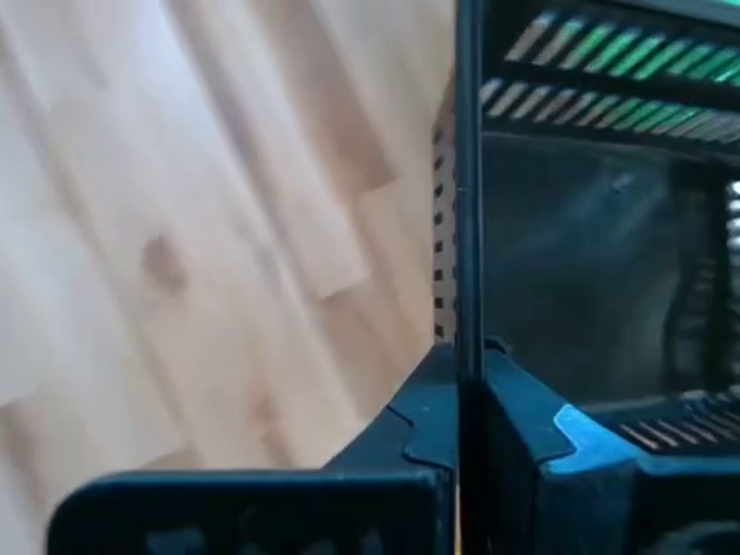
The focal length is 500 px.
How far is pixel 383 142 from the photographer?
325mm

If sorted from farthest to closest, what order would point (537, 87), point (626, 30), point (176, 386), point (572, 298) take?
point (176, 386), point (572, 298), point (537, 87), point (626, 30)

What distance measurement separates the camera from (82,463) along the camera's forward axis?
11.33 inches

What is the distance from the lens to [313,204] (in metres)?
0.316

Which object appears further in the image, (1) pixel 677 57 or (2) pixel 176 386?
(2) pixel 176 386

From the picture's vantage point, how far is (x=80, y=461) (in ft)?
0.944

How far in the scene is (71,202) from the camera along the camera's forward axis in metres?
0.299

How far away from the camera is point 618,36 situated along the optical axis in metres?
0.138

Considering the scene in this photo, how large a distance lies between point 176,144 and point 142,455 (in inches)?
7.11

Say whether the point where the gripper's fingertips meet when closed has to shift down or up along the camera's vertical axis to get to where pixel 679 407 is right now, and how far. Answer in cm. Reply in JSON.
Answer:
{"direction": "down", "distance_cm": 3.7}

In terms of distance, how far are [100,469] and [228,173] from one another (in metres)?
0.182

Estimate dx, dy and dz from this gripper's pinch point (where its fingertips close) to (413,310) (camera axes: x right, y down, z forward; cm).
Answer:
(0.8, 0.2, 21.1)

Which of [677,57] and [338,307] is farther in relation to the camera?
[338,307]

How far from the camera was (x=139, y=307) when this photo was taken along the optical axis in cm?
29.8

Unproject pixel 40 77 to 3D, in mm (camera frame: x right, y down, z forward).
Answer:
(-187, -114, 303)

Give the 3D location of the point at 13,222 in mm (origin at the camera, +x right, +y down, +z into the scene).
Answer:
(-196, -30, 294)

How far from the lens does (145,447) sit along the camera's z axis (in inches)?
11.51

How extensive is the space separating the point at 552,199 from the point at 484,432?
5.34 inches

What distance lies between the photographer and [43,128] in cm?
30.1

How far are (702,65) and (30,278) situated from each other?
332mm

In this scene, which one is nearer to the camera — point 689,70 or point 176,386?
point 689,70

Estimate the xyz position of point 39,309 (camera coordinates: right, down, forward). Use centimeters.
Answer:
(-18.1, 1.7, 29.2)

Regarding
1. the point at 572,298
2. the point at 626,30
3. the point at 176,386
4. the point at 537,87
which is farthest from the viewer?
the point at 176,386

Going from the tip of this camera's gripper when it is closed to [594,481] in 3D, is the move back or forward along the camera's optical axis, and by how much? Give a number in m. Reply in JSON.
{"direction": "back", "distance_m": 0.060}

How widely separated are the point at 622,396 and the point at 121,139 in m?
0.301

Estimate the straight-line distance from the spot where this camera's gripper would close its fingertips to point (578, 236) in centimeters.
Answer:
11.5

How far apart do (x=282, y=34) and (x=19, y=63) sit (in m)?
0.149
